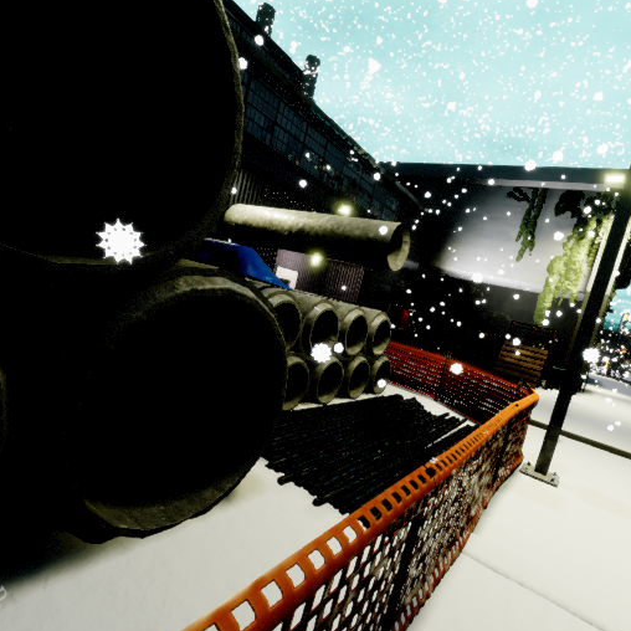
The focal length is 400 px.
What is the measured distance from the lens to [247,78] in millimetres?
11494

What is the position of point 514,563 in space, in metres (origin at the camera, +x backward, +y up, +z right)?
(-3.05, -2.03, 1.63)

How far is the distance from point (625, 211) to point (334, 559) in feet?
21.6

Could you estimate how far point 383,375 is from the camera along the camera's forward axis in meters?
9.27

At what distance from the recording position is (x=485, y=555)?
3.07m

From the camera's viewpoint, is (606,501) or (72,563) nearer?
(72,563)

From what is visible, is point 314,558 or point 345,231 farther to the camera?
point 345,231

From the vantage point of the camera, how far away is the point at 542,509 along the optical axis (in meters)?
4.65

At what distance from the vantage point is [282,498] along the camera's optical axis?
364 cm

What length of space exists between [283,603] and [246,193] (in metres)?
12.1

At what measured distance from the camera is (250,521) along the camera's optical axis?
3183mm

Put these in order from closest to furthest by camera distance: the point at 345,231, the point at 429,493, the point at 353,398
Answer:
the point at 429,493 < the point at 353,398 < the point at 345,231

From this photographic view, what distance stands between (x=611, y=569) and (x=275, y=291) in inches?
192

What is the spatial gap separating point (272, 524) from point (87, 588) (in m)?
1.37

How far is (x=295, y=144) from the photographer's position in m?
13.5

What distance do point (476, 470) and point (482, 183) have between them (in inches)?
901

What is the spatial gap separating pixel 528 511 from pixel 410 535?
3.67 metres

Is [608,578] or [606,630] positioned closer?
[606,630]

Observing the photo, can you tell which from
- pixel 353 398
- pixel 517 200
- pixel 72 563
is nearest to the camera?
pixel 72 563

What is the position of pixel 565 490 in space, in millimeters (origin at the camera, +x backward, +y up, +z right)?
(-5535, -2580, 3702)

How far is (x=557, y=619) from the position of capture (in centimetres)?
256

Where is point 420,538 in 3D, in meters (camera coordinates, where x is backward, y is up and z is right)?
(-2.13, -1.26, 0.59)

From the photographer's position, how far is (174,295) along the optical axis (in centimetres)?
252
